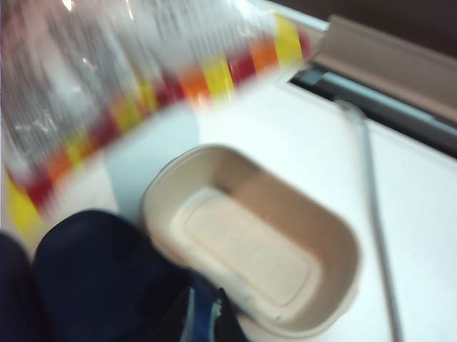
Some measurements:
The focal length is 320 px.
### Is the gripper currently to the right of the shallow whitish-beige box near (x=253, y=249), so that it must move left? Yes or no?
No.

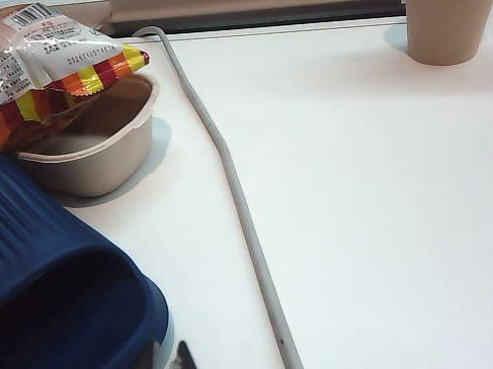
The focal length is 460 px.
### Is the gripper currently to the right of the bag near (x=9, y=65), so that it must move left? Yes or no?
Yes.

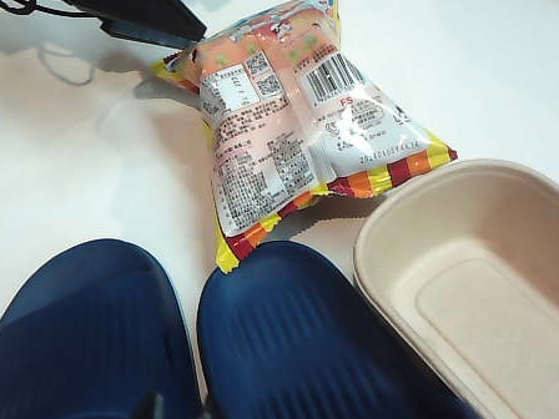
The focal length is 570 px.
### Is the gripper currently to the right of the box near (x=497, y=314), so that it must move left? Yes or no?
No.

